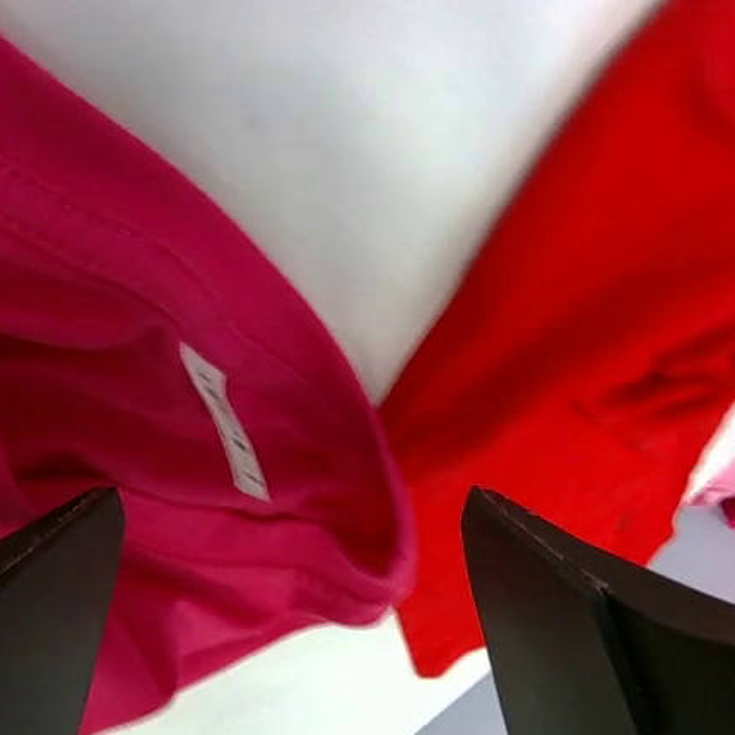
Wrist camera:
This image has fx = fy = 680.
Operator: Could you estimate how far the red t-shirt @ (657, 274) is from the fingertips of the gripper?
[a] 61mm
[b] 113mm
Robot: [b] 113mm
